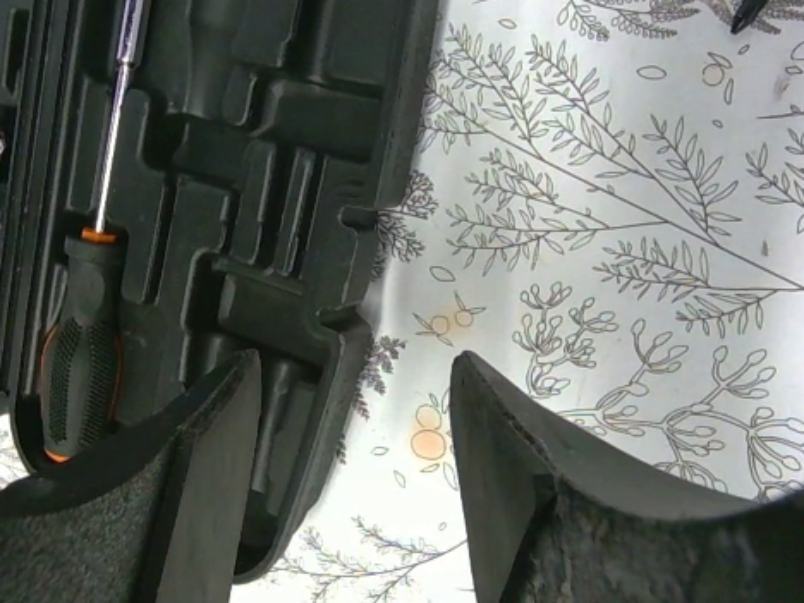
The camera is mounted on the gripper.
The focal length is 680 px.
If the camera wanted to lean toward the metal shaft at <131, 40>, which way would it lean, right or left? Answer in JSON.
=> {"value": "left"}
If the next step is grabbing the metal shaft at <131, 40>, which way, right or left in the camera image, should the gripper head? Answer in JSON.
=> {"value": "left"}
